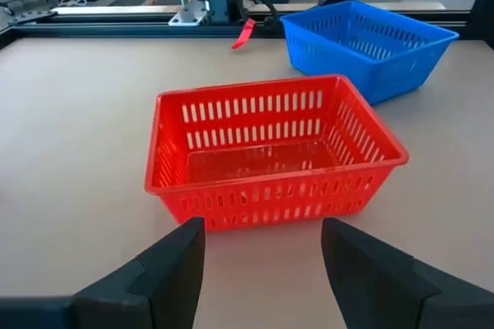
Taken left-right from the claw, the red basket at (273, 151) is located 2.3 cm to the right.
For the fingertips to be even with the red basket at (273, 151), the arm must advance 17.7 cm.
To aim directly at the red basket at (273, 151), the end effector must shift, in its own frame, down.
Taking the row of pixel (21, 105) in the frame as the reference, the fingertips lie below it.
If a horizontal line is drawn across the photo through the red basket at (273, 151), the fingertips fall below it.
